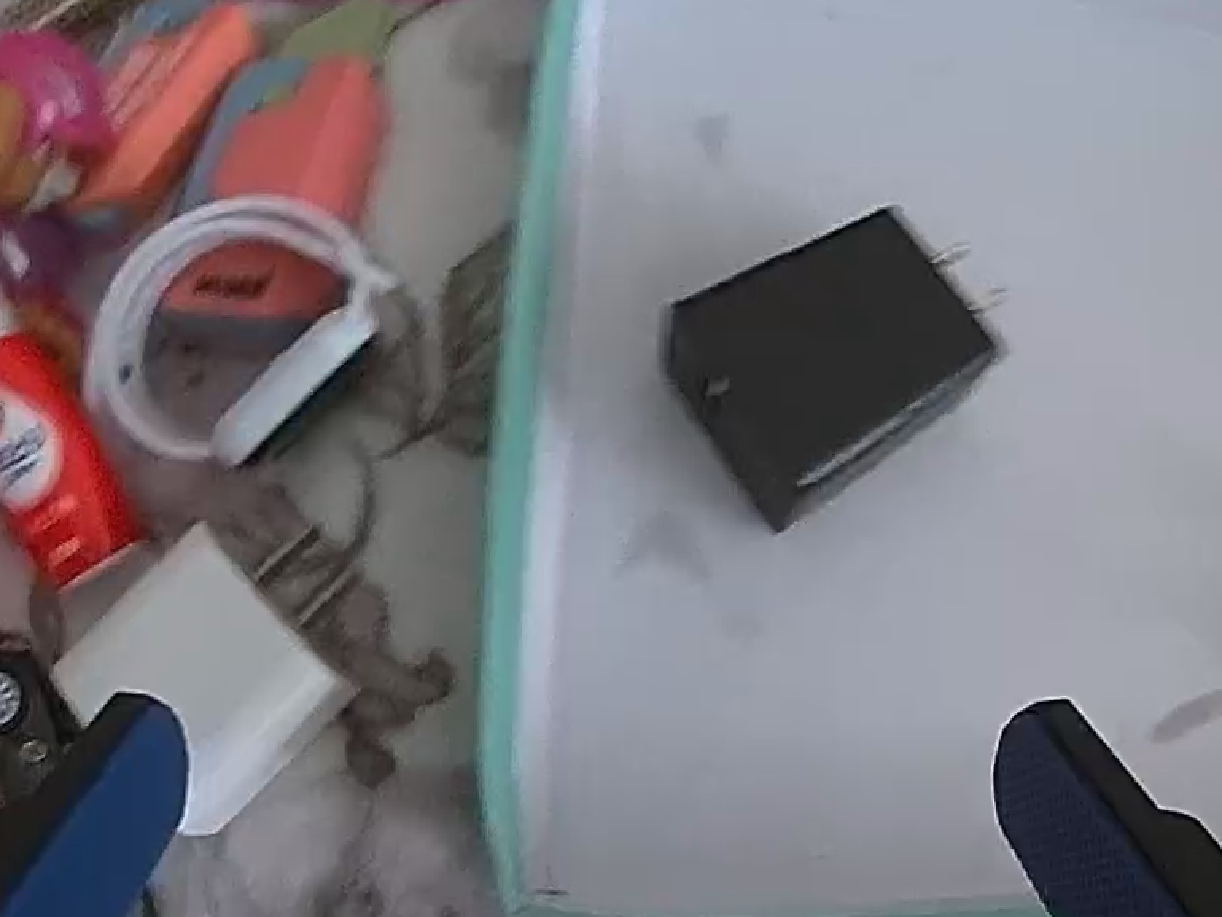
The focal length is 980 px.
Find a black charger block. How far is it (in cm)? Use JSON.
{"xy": [829, 387], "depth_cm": 16.8}
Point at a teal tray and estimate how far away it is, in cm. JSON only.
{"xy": [519, 316], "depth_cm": 17.6}
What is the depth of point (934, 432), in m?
0.194
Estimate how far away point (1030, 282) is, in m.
0.205
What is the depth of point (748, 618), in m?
0.183
